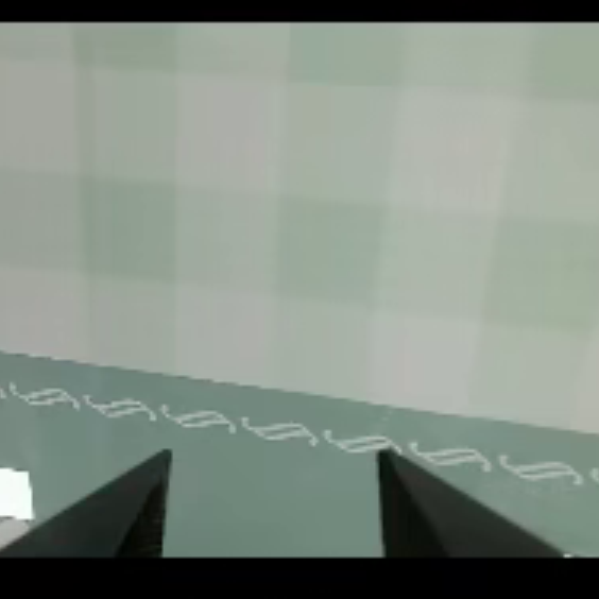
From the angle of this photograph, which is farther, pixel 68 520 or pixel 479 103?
pixel 479 103

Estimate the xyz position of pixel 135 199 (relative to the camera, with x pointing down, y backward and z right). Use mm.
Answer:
(-39, -280, -63)

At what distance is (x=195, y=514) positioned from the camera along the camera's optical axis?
32.3cm

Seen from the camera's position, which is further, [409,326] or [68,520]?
[409,326]

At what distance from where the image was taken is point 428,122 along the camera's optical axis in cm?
25.5

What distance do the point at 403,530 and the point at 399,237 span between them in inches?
4.91

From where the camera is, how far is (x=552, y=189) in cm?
25.7

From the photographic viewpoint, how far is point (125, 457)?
0.320 metres

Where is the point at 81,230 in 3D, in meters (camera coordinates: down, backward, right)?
(-0.027, -0.288, -0.087)

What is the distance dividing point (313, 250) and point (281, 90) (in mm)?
58

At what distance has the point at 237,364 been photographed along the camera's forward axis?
0.296 meters

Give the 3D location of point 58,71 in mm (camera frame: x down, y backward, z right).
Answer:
(-84, -269, -88)

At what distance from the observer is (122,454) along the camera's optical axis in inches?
12.57

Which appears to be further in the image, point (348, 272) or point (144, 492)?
point (348, 272)

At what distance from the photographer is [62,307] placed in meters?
0.300

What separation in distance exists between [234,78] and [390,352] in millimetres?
117

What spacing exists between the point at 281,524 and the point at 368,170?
6.23 inches

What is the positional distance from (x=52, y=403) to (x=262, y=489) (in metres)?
0.100

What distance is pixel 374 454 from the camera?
0.300 m

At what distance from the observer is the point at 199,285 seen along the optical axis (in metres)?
0.288

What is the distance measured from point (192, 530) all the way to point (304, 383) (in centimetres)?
9.3
